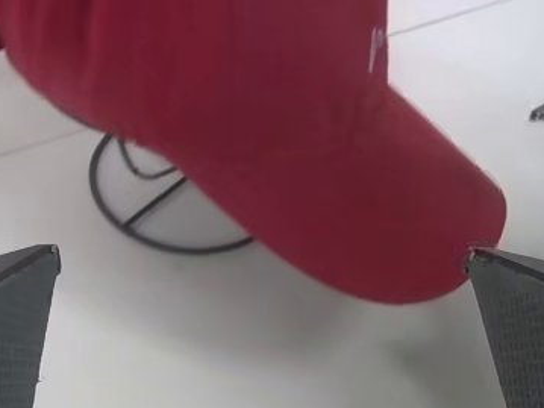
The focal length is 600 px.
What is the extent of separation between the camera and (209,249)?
0.329 m

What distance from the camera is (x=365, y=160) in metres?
0.243

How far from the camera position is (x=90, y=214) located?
0.335m

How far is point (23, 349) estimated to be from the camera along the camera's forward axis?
0.081 m

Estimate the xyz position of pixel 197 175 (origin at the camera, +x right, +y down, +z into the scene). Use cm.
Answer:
(-2.9, -1.1, 23.5)

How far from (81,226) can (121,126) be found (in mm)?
119

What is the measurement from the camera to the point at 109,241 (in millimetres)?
324

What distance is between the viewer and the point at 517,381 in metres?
0.093

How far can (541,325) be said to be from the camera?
0.280ft

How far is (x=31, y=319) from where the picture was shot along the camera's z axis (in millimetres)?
85

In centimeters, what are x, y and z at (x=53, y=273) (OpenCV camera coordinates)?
(-3.6, 1.2, 9.6)

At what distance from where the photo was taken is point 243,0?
20.5cm

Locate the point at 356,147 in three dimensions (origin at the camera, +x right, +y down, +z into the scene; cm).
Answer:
(3.3, -2.2, 24.1)
